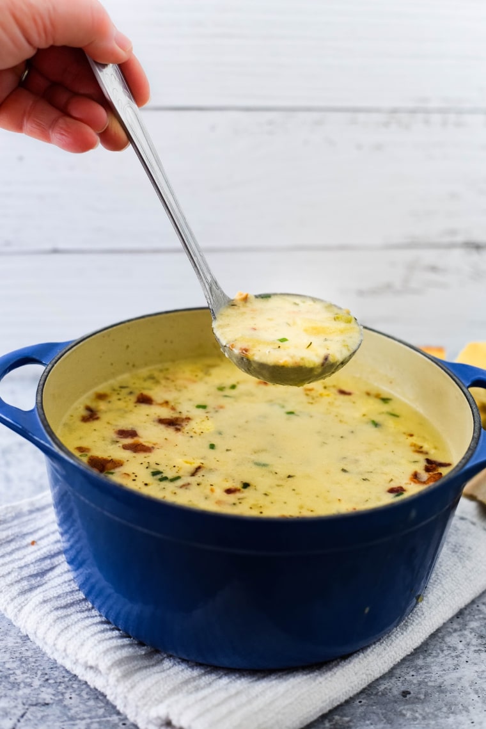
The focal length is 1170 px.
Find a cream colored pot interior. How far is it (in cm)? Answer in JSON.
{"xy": [200, 341], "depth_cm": 77.0}
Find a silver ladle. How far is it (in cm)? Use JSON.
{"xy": [186, 233], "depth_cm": 66.2}
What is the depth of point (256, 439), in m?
0.68
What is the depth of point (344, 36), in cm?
89.7
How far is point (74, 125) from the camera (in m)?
0.70
